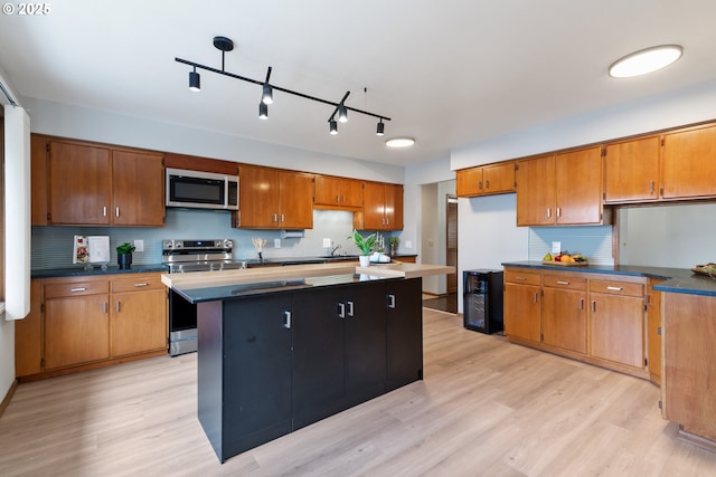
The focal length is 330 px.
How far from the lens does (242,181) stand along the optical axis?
14.4 ft

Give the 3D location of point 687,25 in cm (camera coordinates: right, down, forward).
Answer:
(205, -133, 206)

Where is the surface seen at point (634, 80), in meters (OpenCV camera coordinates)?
(2.36, -1.34, 2.82)

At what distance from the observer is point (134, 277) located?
11.3ft

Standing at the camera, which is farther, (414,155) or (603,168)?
(414,155)

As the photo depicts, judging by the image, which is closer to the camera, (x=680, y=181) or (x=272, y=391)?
(x=272, y=391)

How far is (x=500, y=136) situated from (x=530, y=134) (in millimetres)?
400

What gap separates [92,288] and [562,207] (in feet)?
16.4

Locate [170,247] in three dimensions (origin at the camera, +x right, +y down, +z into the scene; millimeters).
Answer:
(-2275, 109, 4016)

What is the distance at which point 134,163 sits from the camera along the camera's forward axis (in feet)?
12.0

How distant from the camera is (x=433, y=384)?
9.42 ft

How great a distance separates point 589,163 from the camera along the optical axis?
3.55 m

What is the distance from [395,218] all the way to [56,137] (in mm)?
4776

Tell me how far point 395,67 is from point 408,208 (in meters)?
3.87

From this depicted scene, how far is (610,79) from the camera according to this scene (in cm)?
279

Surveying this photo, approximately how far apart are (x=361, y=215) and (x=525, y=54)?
12.0 ft

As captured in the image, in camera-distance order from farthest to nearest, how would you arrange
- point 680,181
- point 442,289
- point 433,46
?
1. point 442,289
2. point 680,181
3. point 433,46

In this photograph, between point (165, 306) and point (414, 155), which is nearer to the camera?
point (165, 306)

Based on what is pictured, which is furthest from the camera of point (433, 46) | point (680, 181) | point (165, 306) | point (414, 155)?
point (414, 155)

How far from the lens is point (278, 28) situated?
2092 millimetres

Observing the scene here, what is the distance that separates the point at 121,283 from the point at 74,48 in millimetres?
2107

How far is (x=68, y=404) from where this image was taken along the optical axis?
256 cm

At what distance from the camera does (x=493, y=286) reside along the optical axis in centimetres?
437
